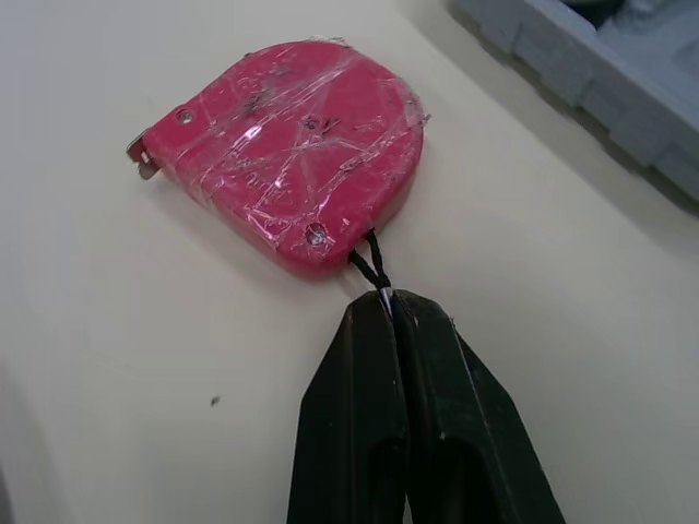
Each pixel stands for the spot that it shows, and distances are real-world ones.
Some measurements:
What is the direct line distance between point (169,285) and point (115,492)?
Straight line: 4.7 centimetres.
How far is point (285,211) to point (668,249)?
Close to 9.6 centimetres.
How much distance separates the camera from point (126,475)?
Roughly 9.1 centimetres.
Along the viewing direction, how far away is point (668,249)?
10.6 centimetres or so.
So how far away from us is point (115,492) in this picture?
Depth: 9.0 centimetres.
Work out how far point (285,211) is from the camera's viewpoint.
Approximately 9.3 centimetres.
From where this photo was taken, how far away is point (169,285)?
About 10.6 centimetres from the camera.
